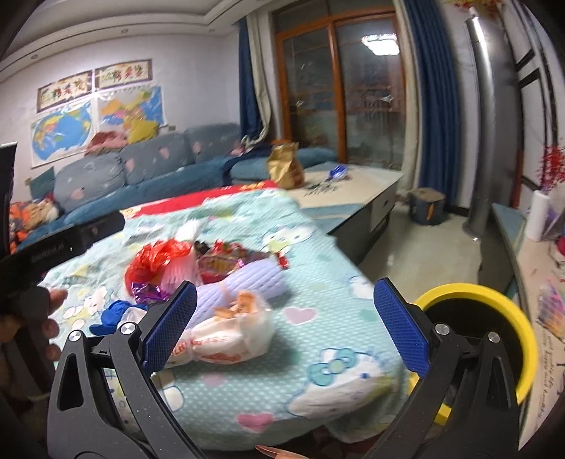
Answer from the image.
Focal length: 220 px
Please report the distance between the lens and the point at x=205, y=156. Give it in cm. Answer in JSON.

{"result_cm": 277}

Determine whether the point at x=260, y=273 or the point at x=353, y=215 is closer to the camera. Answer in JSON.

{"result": "point at x=260, y=273"}

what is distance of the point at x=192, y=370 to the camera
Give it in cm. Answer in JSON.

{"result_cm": 17}

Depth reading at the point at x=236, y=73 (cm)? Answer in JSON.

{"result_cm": 284}

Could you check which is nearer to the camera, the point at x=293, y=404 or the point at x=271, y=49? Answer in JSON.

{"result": "point at x=293, y=404"}

